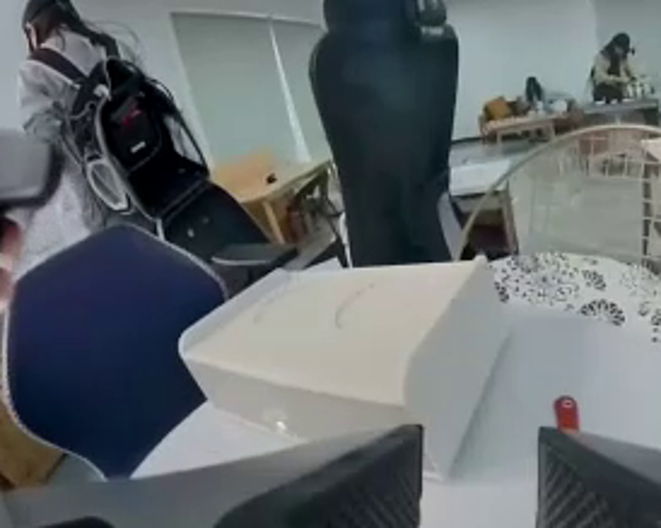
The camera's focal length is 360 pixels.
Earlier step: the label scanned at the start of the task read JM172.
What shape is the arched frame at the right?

It is a rounded arch, like part of a circle.

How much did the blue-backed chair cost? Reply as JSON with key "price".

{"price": "can't tell from the photo"}

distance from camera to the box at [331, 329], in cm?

28.3 cm.

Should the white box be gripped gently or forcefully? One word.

Gently

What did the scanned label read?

The scanned label read JM172.

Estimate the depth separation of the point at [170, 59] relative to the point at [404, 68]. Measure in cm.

253.8 cm.

